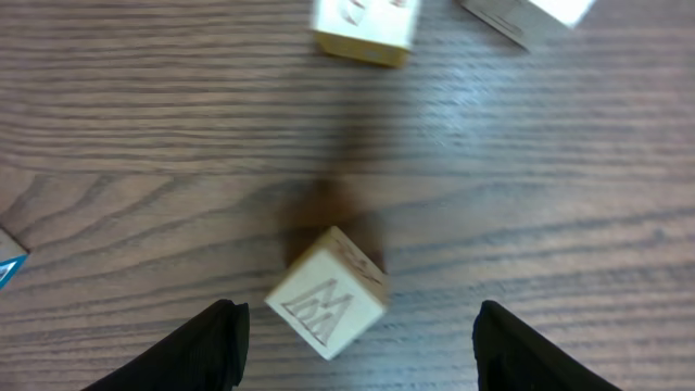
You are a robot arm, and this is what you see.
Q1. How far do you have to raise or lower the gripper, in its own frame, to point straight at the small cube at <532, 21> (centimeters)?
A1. It's 7.3 cm up in the gripper's frame.

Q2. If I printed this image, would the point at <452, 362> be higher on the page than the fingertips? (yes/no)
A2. No.

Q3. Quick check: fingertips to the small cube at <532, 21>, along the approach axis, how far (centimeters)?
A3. 5.1 cm more.

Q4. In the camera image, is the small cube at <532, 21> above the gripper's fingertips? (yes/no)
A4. Yes.

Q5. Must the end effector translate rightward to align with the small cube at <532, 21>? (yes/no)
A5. yes

